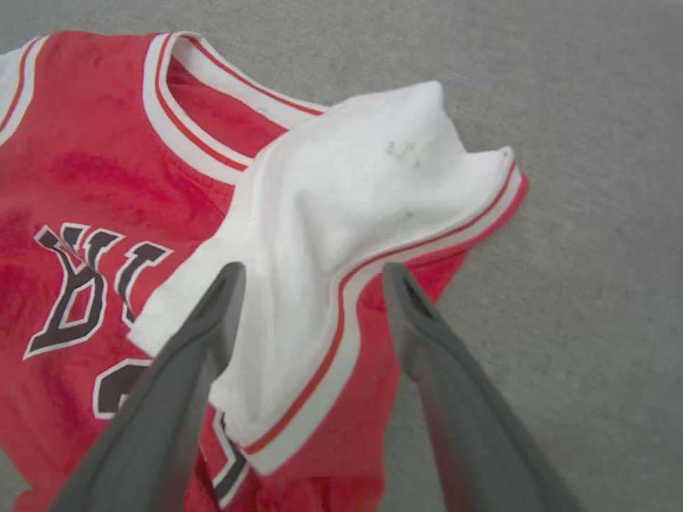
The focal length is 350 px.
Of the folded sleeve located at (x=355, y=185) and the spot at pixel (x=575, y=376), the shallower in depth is the folded sleeve located at (x=355, y=185).
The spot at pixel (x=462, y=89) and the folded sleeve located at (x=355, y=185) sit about 4.5 in from each other.
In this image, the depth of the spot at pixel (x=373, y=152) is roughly 4.8 in.
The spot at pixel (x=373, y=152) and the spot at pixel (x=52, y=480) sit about 7.1 in from each other.
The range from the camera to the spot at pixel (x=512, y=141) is 7.2 in.
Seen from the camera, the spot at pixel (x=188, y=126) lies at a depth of 6.3 in.
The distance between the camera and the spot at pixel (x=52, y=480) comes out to 4.9 in.
